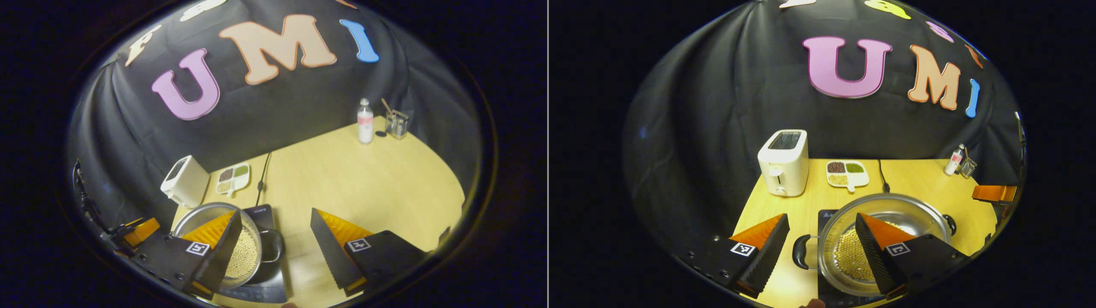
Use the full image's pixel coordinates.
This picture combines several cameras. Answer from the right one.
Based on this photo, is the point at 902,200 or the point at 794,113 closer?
the point at 902,200

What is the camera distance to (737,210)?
0.617m

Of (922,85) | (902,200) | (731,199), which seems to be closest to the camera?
(902,200)

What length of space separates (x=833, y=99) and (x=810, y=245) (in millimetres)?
515

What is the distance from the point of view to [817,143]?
56.3 centimetres

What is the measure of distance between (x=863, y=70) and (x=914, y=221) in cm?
54.2

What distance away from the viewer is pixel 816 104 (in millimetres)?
473

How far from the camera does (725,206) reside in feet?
1.714

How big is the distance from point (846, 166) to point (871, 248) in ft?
1.468

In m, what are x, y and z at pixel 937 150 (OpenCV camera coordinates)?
(0.603, -0.038, 0.538)

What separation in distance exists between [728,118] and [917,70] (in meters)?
0.805

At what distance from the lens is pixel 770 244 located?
0.076m

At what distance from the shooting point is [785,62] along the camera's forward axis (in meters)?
0.378

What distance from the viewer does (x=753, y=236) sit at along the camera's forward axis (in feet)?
0.266

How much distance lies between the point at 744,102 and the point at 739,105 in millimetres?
31

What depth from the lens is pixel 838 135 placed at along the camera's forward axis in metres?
0.539

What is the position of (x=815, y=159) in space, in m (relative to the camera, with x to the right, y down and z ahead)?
(-0.033, 0.017, 0.575)

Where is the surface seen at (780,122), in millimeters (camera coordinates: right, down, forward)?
(-173, -154, 518)

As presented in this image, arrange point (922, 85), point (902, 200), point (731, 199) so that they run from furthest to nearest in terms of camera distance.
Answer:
point (731, 199)
point (922, 85)
point (902, 200)

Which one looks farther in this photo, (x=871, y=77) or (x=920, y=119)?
(x=920, y=119)

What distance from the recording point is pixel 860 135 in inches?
21.00
